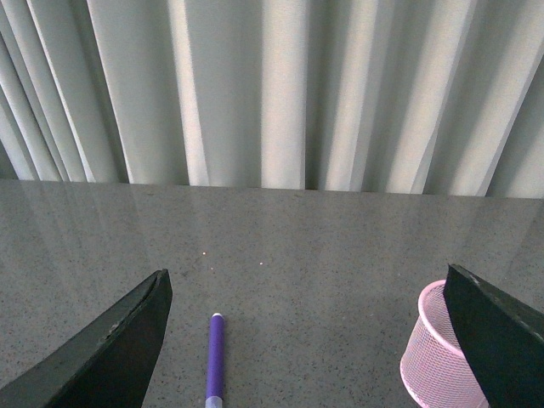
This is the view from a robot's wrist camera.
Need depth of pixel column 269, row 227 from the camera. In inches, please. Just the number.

22.3

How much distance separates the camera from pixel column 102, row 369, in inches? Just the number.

2.6

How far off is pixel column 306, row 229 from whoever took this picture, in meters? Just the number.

0.562

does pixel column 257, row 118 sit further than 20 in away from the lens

Yes

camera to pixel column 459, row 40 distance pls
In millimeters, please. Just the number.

502

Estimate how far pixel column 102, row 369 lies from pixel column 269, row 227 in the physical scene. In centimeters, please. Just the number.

50.0

